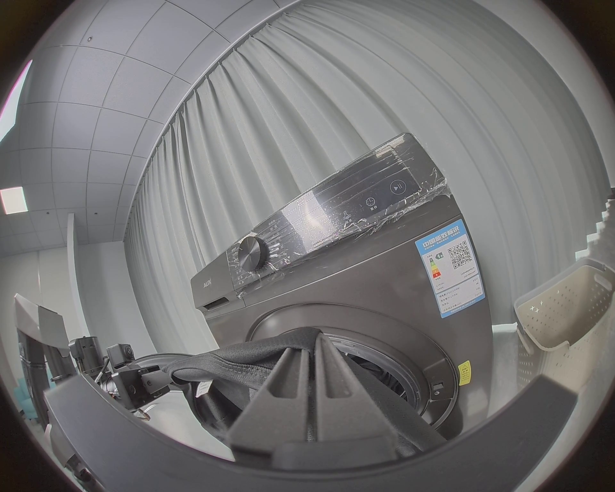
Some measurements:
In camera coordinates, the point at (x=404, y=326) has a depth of 0.198 meters.
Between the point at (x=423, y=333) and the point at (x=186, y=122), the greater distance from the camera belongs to the point at (x=186, y=122).
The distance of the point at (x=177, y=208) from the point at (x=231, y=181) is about 0.775 meters.
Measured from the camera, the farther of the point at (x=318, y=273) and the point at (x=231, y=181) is the point at (x=231, y=181).
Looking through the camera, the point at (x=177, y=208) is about 1.298 meters away.
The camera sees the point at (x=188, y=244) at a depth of 1.236 meters.
